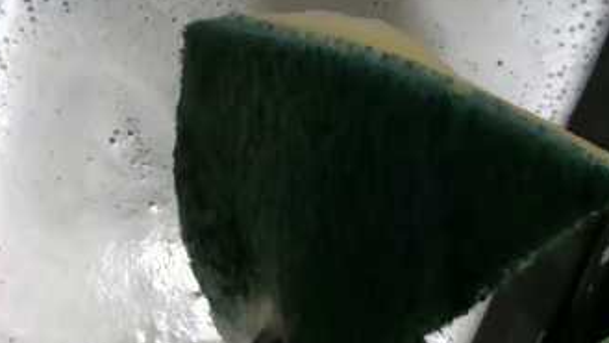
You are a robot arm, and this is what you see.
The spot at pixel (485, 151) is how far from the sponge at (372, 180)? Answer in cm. Roughly 1.6 centimeters
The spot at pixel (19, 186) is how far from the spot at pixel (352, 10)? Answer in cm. Roughly 11.7 centimeters
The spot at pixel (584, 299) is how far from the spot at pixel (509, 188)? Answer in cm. Roughly 14.8 centimeters
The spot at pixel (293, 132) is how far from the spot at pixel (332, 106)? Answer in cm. Roughly 0.7 centimeters
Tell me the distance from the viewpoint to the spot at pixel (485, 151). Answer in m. Roughly 0.079 meters
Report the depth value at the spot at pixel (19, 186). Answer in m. Roughly 0.192 meters
